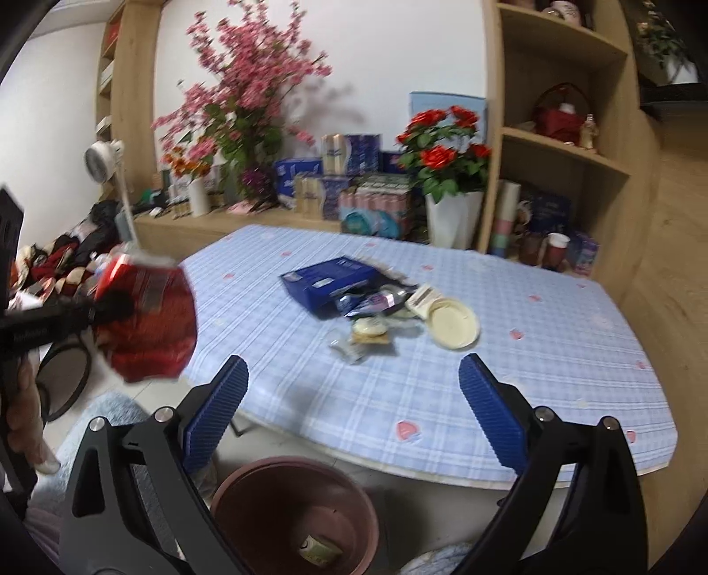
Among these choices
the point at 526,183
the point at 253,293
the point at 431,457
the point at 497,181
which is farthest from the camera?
the point at 526,183

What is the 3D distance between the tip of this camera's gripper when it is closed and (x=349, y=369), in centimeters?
24.9

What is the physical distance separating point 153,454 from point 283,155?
4.418ft

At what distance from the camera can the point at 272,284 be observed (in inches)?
22.07

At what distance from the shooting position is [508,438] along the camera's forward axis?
2.58 inches

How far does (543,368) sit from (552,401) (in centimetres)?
6.6

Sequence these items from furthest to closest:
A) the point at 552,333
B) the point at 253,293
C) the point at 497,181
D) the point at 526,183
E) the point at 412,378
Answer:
the point at 526,183, the point at 497,181, the point at 253,293, the point at 552,333, the point at 412,378

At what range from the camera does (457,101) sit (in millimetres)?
733

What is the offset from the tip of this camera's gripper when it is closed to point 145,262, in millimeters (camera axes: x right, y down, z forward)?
(-151, -52, 24)

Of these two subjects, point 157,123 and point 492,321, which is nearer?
point 492,321

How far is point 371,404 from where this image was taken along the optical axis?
0.313 m

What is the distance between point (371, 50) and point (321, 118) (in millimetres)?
381

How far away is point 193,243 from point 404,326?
113.6 cm

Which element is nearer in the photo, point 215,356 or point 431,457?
point 431,457

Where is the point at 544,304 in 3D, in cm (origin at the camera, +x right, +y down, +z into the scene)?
(41.3, 4.5, 48.9)

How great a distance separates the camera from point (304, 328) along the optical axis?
1.439ft

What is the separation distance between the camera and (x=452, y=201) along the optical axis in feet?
2.204

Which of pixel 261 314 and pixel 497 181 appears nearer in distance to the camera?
pixel 261 314

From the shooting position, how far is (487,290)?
538mm

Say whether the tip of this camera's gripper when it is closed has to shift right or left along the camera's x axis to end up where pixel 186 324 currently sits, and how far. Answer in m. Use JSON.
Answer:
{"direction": "left", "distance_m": 0.139}

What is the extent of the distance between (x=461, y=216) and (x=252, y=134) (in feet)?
3.089

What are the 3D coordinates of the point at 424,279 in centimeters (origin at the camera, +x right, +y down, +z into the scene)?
(15.0, -0.8, 57.7)

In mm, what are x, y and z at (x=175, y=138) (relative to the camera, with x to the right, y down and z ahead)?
(-771, -624, 862)

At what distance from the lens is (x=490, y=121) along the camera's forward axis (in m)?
0.631

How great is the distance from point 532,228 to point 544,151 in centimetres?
30.3

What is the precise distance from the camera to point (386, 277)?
499mm

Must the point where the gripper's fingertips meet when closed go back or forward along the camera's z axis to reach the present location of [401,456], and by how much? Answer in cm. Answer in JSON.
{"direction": "forward", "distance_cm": 12.9}
